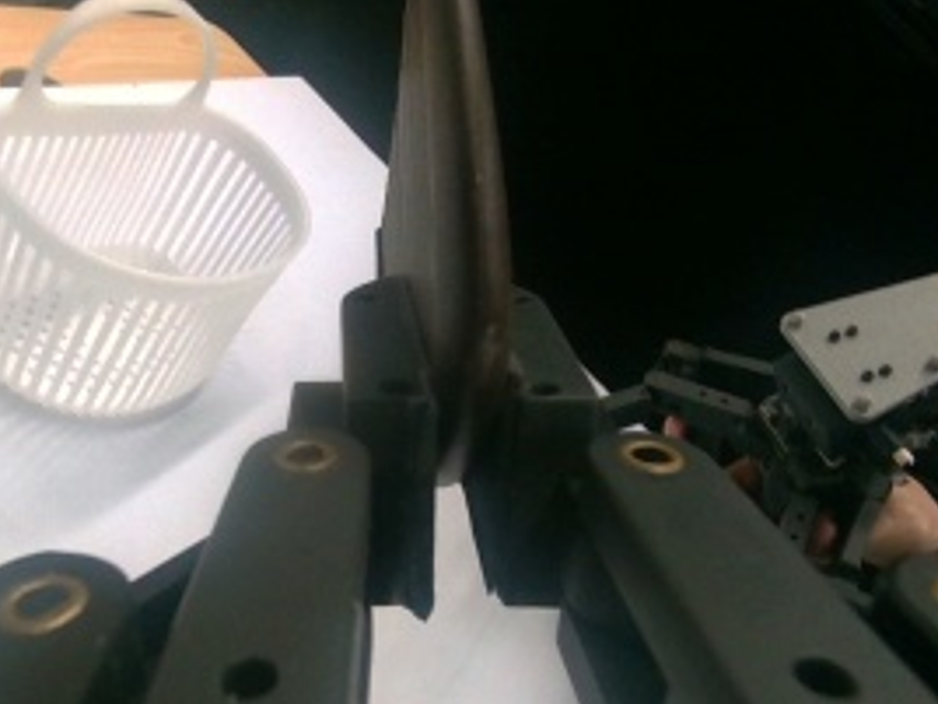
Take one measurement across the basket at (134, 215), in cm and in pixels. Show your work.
Physical size: about 15.0 cm
Edge pixels: (3, 383), (205, 97)
Size in pixels = sqrt((205 - 3)^2 + (383 - 97)^2) = 350 px
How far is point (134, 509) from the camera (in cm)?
30.8
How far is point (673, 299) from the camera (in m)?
1.176
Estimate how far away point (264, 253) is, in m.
0.350
